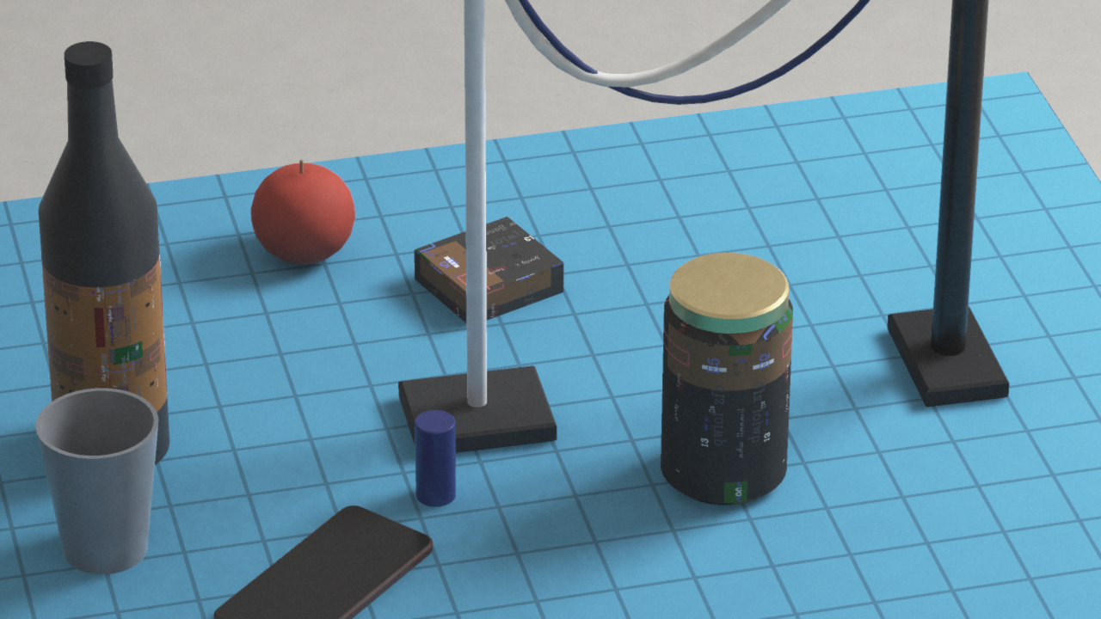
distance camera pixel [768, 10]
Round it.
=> I'd estimate 2.8 m.
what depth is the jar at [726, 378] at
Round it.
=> That's 2.8 m.
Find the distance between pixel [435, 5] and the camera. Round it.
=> 5.3 m.
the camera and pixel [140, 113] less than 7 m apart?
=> yes
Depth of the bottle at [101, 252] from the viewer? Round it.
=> Depth: 2.8 m.
